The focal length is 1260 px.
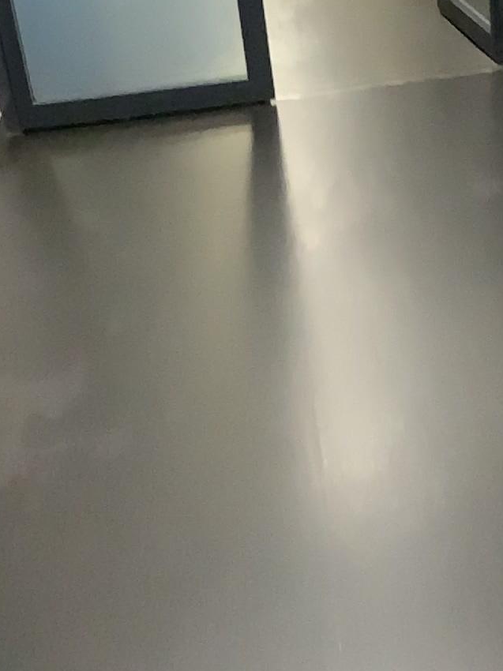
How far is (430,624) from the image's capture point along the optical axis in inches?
80.0

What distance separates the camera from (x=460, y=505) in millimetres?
2284

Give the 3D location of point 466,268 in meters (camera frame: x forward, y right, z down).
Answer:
(3.08, 0.53, -0.16)

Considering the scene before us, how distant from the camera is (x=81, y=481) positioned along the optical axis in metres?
2.53

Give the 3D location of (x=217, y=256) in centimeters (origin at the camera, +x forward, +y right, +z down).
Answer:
(332, -9, -21)

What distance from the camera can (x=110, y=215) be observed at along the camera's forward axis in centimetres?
367

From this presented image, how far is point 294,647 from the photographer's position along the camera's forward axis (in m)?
2.03

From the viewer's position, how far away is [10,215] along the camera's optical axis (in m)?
3.77

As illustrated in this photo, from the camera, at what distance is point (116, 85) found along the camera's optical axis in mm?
4437

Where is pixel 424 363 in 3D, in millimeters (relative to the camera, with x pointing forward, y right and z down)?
(2722, 375, 61)

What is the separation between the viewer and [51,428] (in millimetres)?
2722

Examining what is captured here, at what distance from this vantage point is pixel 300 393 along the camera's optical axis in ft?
8.82
